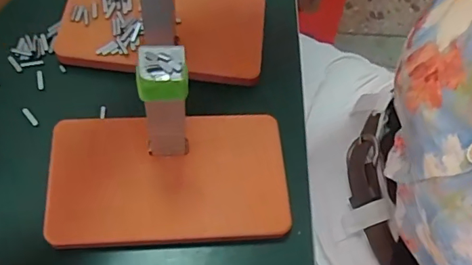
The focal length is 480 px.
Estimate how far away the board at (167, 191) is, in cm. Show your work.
Edges: (47, 184), (286, 177)
Real span ≈ 17.7 cm
Apparent span = √((286 − 47)² + (184 − 177)²) = 239 px
Depth = focal length × real span / apparent span = 480 × 17.7 / 239 = 35.5 cm
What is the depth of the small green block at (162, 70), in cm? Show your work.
Edges: (162, 45), (162, 101)
Real span ≈ 3.1 cm
Apparent span = 101 − 45 = 56 px
Depth = focal length × real span / apparent span = 480 × 3.1 / 56 = 26.6 cm
